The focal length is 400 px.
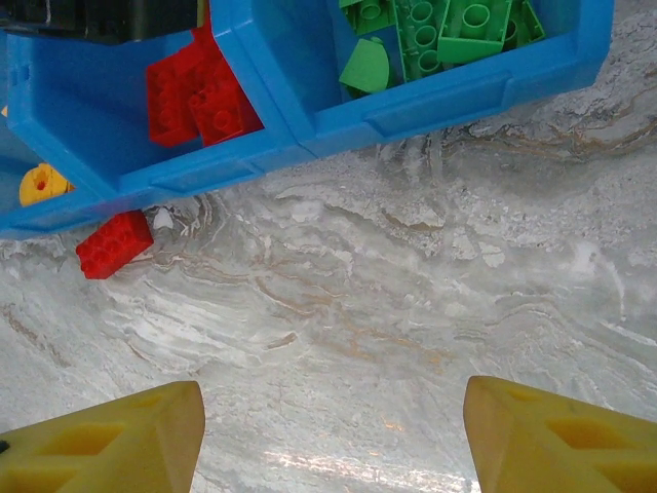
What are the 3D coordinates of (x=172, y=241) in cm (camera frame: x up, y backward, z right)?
(0.4, -32.7, -12.8)

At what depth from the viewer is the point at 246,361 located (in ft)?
0.947

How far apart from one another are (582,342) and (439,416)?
3.47 inches

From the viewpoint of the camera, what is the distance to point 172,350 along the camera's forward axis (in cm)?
31.6

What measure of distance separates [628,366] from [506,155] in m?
0.128

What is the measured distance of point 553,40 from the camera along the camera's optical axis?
17.5 centimetres

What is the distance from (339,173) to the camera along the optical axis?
0.276m

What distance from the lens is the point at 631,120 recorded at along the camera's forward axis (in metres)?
0.212

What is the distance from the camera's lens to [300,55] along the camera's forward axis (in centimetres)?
21.9

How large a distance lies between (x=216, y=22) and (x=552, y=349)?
0.238 m

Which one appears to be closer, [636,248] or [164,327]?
[636,248]

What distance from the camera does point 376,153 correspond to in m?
0.266

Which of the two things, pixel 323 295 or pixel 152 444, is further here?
pixel 323 295

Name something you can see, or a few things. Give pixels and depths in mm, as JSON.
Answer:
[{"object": "blue bin", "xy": [431, 105], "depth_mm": 202}]

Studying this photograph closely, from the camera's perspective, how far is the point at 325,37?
0.263 metres

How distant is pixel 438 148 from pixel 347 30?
107 millimetres

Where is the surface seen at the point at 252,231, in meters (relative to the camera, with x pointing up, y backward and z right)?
(0.011, -0.298, -0.058)

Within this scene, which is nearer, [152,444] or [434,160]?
[152,444]
